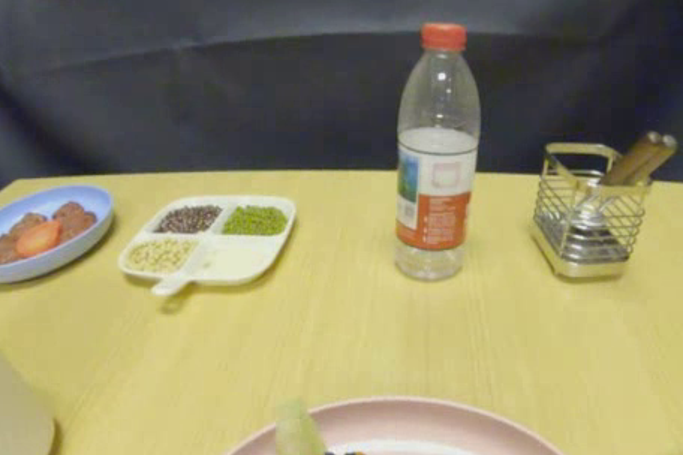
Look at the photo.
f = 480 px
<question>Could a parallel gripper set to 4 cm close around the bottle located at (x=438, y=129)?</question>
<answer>no</answer>
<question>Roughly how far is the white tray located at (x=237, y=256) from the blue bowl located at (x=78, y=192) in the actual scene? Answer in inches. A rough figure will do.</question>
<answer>Approximately 12 in.</answer>
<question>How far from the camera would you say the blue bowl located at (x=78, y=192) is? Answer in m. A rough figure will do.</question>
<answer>About 0.56 m.</answer>
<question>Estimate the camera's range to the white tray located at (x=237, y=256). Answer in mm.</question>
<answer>Roughly 447 mm.</answer>
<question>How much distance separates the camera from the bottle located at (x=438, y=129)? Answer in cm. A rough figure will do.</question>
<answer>35 cm, roughly.</answer>
